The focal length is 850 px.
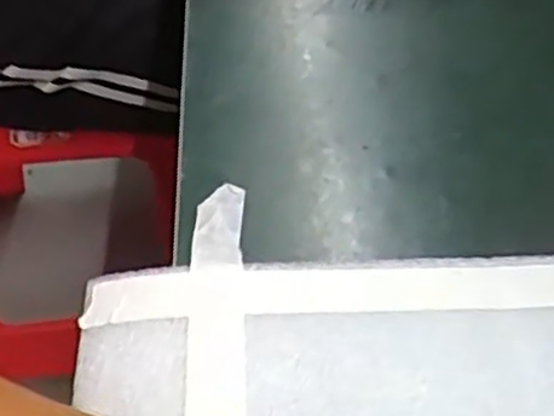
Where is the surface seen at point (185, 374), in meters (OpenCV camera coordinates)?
(-0.031, 0.057, 0.293)

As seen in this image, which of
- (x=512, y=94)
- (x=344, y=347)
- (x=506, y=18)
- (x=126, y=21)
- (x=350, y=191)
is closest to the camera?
(x=344, y=347)

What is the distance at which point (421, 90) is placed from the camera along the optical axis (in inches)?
16.48

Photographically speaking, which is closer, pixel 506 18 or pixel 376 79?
pixel 376 79

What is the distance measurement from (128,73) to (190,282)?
18.39 inches

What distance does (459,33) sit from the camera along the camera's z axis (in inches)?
17.94

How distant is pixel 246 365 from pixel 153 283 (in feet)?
0.162

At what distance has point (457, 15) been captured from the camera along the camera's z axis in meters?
0.469

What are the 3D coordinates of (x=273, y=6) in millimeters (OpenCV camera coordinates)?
(-2, -111, 465)

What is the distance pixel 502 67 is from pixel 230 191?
16.4 centimetres

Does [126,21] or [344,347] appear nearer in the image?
[344,347]

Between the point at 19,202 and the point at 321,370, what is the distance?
1.234 meters

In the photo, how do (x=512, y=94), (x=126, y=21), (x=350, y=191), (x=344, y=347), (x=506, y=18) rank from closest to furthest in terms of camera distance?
(x=344, y=347)
(x=350, y=191)
(x=512, y=94)
(x=506, y=18)
(x=126, y=21)

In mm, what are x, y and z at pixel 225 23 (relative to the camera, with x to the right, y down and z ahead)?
(-27, -98, 451)

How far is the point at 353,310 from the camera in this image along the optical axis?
0.312m

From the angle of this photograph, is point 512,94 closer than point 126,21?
Yes

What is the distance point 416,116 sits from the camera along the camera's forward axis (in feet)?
1.320

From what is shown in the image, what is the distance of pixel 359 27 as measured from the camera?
45.1cm

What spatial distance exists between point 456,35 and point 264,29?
4.03 inches

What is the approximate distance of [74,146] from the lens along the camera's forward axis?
85.1 centimetres

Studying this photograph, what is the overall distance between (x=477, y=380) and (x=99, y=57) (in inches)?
21.67

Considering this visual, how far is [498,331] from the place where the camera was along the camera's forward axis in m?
0.305

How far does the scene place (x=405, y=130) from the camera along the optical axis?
1.302 ft
